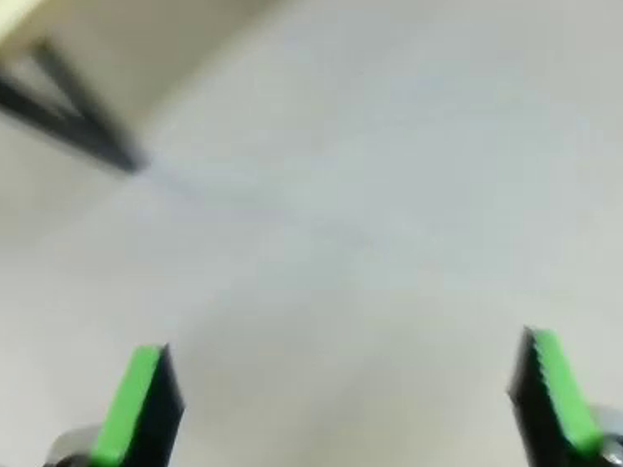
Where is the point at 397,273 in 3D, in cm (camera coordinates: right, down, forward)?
(4.3, 2.0, 29.4)

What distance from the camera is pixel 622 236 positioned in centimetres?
29.7

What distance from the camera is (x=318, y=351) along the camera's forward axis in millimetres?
292

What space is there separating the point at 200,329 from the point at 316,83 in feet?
0.45

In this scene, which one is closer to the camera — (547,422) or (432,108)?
(547,422)

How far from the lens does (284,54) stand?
296mm

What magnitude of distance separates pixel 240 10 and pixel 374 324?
0.17 metres

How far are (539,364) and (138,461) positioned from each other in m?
0.09

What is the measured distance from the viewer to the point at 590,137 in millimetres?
298

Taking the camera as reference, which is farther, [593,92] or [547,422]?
[593,92]

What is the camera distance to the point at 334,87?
0.972 feet

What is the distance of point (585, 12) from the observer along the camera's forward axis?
0.30m

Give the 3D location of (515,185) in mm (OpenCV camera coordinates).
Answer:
(105, -24, 297)

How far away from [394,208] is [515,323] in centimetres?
8.7

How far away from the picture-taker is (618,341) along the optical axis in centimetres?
29.6

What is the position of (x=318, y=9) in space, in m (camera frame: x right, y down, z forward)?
(0.004, -0.116, 0.297)

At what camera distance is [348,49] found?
29.7 centimetres

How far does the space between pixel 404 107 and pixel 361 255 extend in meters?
0.08

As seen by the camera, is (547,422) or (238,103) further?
(238,103)

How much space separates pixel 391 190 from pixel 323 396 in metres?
0.11

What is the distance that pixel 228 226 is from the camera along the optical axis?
0.29m
